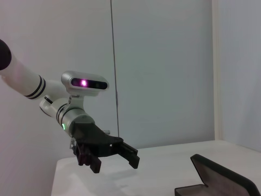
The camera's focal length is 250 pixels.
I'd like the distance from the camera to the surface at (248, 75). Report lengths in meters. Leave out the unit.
0.799
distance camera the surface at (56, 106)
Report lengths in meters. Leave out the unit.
0.535
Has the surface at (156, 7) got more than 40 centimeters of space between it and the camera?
Yes.
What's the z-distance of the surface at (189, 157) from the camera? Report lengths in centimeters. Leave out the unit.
77.1
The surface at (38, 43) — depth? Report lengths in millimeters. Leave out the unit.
748
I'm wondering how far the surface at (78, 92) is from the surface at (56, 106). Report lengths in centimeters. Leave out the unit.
6.8
